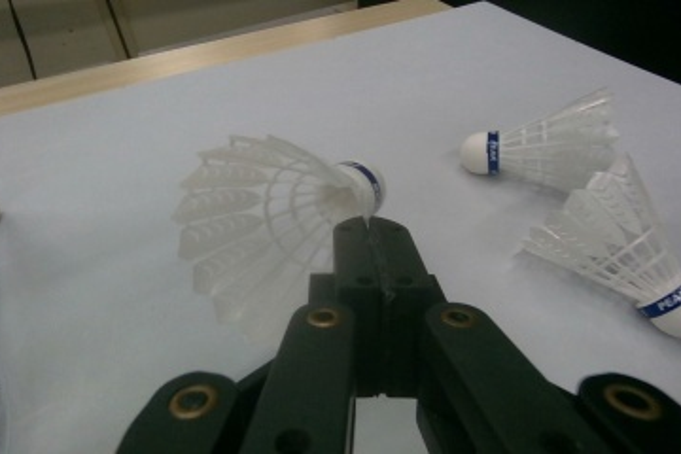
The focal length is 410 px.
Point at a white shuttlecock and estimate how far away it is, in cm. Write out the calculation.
Position in the image: (551, 152)
Opposite edges: (533, 121), (556, 187)
Apparent span = √((556 − 533)² + (187 − 121)²) = 70 px
Real span ≈ 4.1 cm
Distance = focal length × real span ÷ apparent span = 410 × 4.1 ÷ 70 = 24.0 cm
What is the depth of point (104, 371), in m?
0.176
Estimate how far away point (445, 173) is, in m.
0.265
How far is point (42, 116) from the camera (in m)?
0.309
